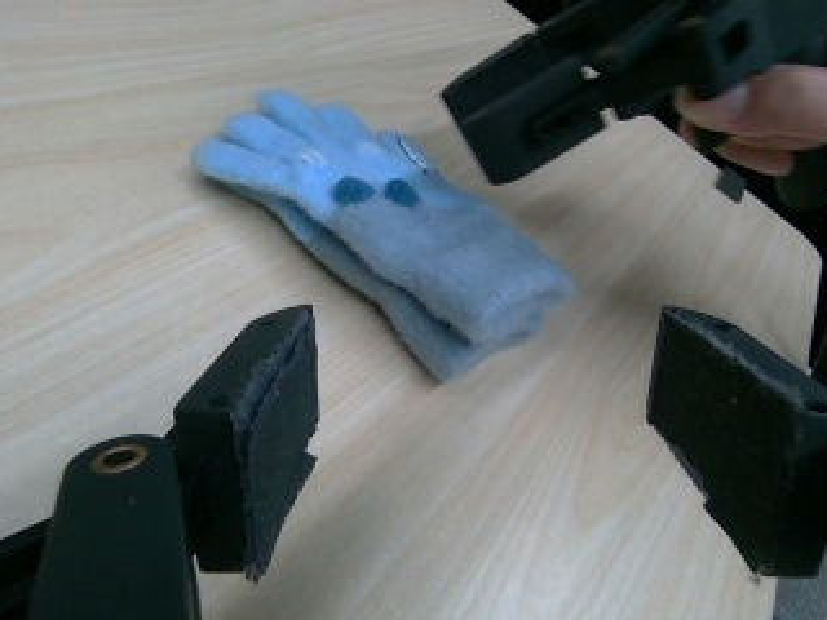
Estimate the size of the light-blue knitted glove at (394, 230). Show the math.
True size ~ 12.9 cm
Edges: (260, 114), (519, 339)
Apparent size = sqrt((519 - 260)**2 + (339 - 114)**2) = 343 px
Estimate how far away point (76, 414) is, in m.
0.13
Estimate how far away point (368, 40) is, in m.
0.31
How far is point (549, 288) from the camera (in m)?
0.19
